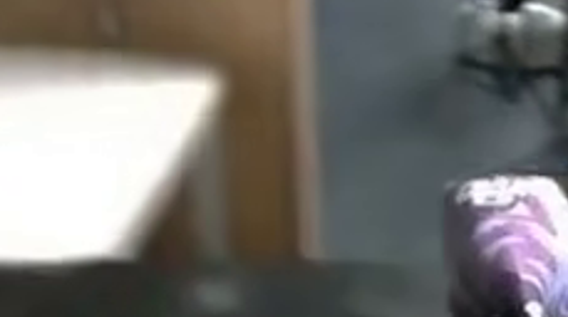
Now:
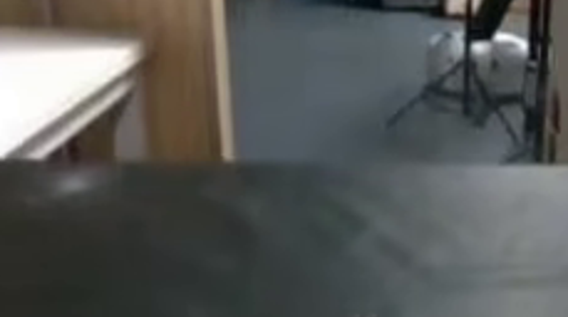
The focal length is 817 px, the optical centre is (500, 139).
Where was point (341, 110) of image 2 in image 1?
[372, 82]
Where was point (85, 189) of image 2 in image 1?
[230, 303]
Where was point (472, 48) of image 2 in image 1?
[506, 20]
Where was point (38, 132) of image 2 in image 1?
[146, 197]
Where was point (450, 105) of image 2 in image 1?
[481, 78]
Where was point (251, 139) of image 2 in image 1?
hidden
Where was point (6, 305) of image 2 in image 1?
out of view
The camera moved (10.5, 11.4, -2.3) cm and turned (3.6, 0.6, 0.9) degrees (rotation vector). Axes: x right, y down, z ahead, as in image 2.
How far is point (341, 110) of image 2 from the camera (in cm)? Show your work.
In image 1: (372, 82)
Lens distortion: small
Without the rotation = (372, 82) rotated by (-3.6, -0.6, -0.9) degrees = (363, 135)
Parallax in y = 135 - 110 = 25 px
Pixels from centre = 135 - 139 = -4 px
Depth = (focal length * move down - pixels from centre * move ahead) / parallax = (817 * 11.4 - (-4) * (-2.3)) / 25 = (9313.8 - 9.2) / 25 = 9304.6 / 25 = 372.2 cm
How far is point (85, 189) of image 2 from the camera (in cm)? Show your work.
In image 1: (230, 303)
Lens distortion: small
Without the rotation = (230, 303) rotated by (-3.6, -0.6, -0.9) degrees = (219, 362)
Parallax in y = 362 - 189 = 173 px
Pixels from centre = 362 - 139 = 223 px
Depth = (focal length * move down - pixels from centre * move ahead) / parallax = (817 * 11.4 - 223 * (-2.3)) / 173 = (9313.8 - (-512.9)) / 173 = 9826.7 / 173 = 56.8 cm
